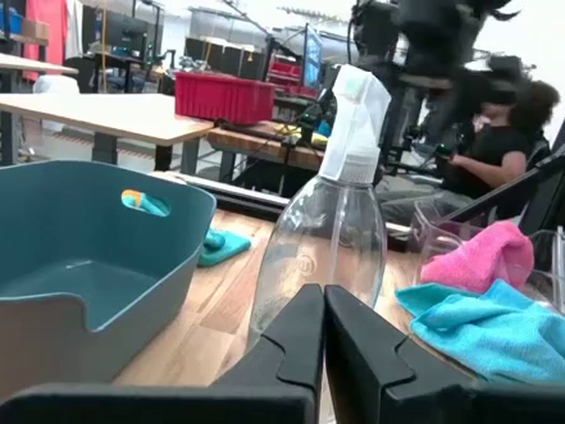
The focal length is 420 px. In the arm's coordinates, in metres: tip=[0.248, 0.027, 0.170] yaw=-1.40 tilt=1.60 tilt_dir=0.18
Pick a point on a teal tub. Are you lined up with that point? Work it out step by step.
Teal tub: at (18, 274)
Where the gripper would land if it went straight down: below the image
Error right in the image ≈ -0.253 m
Error up in the image ≈ 0.274 m
Image right, in the arm's axes = (cos(yaw), sin(yaw)) = (cos(-1.40), sin(-1.40)) = (0.170, -0.985)
Image up, in the arm's axes = (-sin(yaw), cos(yaw)) = (0.985, 0.170)
Move = error right × image right + error up × image up = -0.253 × (0.170, -0.985) + 0.274 × (0.985, 0.170) = (0.227, 0.296) m
Target = tip + move = (0.248, 0.027) + (0.227, 0.296) = (0.475, 0.323) m
Length of the move = √(0.227² + 0.296²) = 0.373 m
Lined up (within 0.02 m)? 0.373 ≥ 0.02, so no
